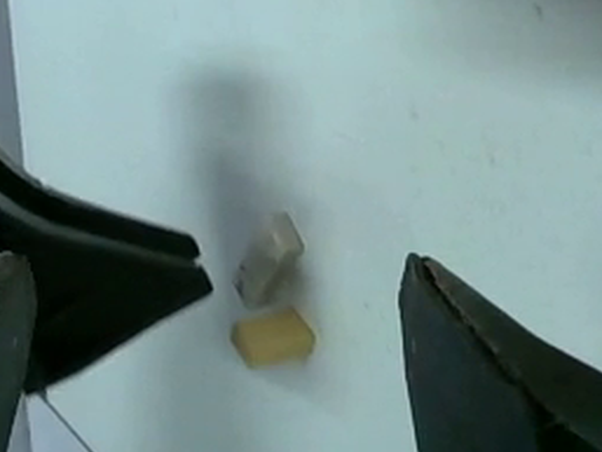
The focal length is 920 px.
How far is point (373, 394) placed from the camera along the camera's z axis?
1.296 ft

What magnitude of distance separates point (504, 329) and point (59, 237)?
0.275 meters

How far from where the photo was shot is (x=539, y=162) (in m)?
0.295

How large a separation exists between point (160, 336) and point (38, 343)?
0.222 metres

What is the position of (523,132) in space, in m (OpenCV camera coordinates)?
(0.071, -0.031, 0.299)

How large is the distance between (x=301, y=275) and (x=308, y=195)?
1.60 inches

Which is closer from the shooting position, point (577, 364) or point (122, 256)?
point (577, 364)

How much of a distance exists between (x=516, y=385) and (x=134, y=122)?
496mm

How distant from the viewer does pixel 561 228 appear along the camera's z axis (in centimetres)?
29.3

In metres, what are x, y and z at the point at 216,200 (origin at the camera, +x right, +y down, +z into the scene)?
(-0.045, -0.014, 0.489)

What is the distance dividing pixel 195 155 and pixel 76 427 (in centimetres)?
36.9

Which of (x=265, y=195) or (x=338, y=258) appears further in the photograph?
(x=265, y=195)

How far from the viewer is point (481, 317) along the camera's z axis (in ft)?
0.381

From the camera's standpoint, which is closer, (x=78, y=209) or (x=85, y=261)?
(x=85, y=261)

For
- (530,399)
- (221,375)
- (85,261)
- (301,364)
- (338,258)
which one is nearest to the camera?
(530,399)

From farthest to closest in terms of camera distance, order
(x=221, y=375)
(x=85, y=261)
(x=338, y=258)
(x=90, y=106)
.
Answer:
(x=90, y=106), (x=221, y=375), (x=338, y=258), (x=85, y=261)

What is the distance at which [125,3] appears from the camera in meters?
0.552

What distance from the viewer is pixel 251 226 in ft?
1.514

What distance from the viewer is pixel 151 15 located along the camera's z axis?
0.521m

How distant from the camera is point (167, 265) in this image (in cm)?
38.2

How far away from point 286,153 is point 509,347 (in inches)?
12.66

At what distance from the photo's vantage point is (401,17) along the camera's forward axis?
339mm

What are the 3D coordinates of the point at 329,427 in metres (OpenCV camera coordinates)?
(0.012, 0.093, 0.431)
